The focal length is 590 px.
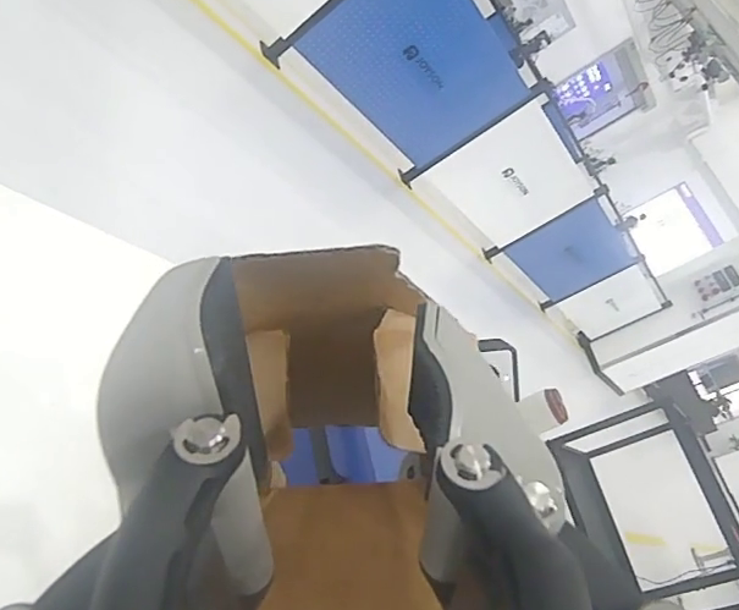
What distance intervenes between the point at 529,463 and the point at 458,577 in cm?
2.3

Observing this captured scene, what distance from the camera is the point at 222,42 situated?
3.007 meters

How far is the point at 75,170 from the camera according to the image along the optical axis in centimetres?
174.3

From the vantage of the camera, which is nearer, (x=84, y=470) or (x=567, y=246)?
(x=84, y=470)

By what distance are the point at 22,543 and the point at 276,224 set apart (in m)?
2.193

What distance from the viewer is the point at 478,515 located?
0.281 ft

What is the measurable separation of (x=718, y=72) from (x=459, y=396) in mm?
7875

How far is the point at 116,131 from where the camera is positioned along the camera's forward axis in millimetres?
1990

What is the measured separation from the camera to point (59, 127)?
5.838 ft

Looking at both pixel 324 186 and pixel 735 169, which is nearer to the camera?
pixel 324 186

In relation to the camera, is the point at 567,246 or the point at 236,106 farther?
the point at 567,246

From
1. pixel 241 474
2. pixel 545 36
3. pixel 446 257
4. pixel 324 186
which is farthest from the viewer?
pixel 545 36

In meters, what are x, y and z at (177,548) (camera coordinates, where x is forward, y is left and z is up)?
(0.078, 0.026, -0.033)

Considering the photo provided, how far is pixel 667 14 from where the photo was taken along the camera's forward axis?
241.67 inches

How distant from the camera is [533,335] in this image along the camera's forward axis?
5383 millimetres

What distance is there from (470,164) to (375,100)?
0.999 m

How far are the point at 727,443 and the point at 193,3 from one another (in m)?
6.926

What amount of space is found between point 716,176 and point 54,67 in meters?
6.838

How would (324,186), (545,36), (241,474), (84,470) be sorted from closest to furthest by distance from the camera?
(241,474), (84,470), (324,186), (545,36)

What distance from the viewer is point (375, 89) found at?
3.732 metres

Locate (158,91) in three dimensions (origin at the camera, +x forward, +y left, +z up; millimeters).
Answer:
(2316, 843, 853)

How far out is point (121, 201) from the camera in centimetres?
185.3

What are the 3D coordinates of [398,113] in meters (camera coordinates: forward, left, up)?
(3.910, -0.193, 1.264)
